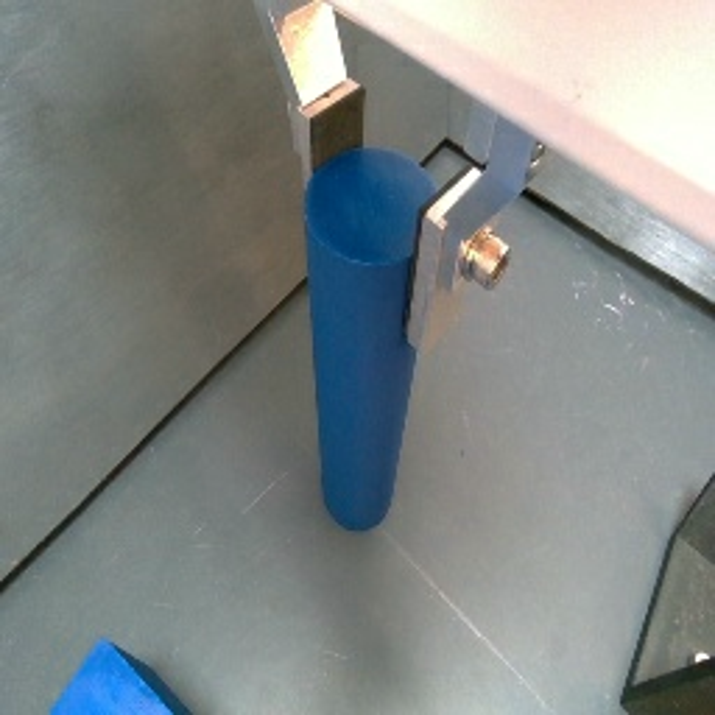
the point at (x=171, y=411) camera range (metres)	0.268
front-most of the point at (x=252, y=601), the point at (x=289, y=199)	point at (x=252, y=601)
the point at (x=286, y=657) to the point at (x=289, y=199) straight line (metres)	0.213
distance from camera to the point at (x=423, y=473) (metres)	0.253
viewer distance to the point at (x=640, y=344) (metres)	0.301
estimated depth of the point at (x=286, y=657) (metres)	0.208
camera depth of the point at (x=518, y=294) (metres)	0.319
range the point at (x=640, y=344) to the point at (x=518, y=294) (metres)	0.086
